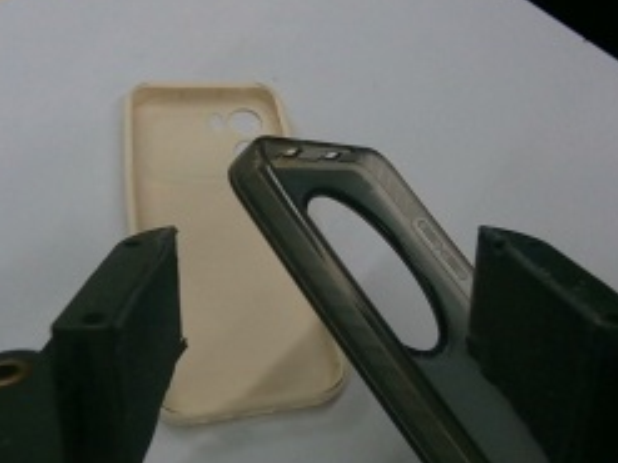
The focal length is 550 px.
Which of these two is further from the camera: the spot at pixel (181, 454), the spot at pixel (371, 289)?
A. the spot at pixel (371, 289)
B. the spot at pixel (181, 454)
A
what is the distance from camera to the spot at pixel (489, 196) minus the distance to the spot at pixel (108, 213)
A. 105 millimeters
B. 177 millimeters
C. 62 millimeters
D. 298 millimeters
C
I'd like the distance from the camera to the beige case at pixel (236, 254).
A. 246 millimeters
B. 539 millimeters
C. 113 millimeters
A
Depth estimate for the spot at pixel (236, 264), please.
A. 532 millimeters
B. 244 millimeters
B
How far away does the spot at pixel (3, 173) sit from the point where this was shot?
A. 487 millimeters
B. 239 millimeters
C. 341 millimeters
B
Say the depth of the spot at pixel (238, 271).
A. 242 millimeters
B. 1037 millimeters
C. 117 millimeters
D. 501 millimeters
A
